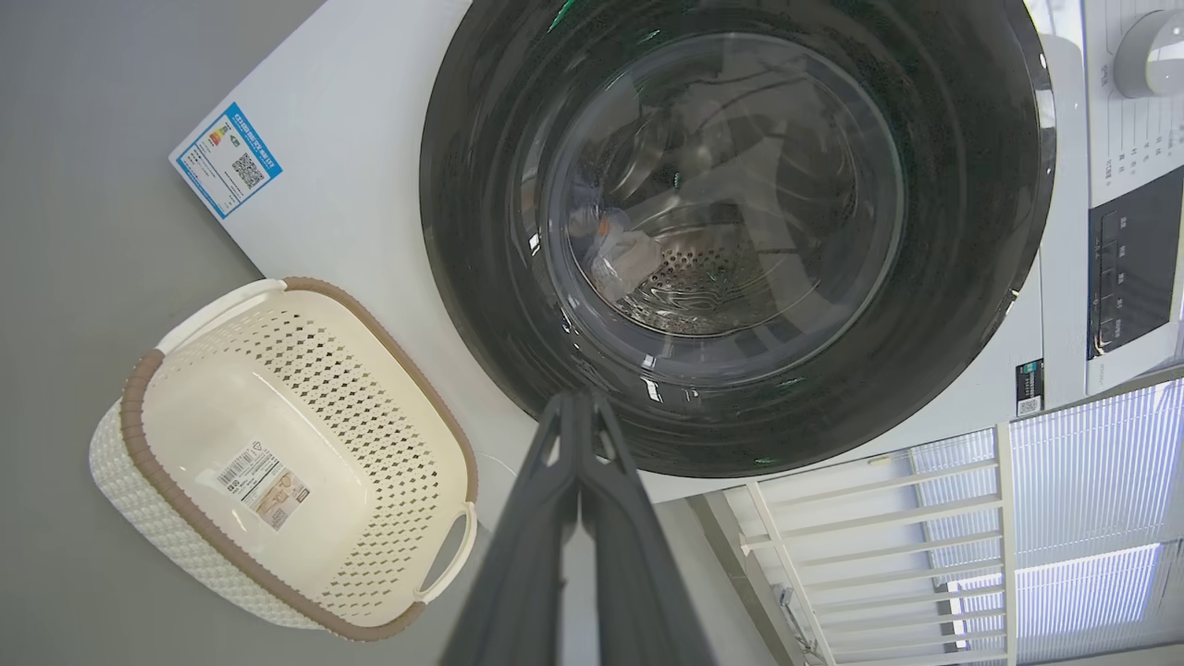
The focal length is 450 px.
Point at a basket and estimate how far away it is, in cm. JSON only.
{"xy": [305, 362], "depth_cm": 43.9}
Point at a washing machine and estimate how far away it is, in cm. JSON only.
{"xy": [371, 186], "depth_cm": 37.3}
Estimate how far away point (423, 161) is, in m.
0.330
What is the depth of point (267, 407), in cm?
43.2
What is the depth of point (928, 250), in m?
0.321
